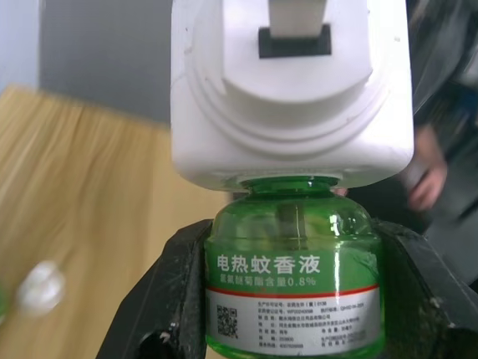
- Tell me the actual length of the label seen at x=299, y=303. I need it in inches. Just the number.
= 1.5
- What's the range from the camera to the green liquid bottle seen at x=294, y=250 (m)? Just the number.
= 0.069
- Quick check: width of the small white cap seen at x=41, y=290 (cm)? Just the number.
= 4.4
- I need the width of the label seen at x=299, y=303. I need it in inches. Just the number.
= 0.8
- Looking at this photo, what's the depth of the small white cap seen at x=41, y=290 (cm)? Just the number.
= 24.7
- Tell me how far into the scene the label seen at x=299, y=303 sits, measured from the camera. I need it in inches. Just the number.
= 2.6
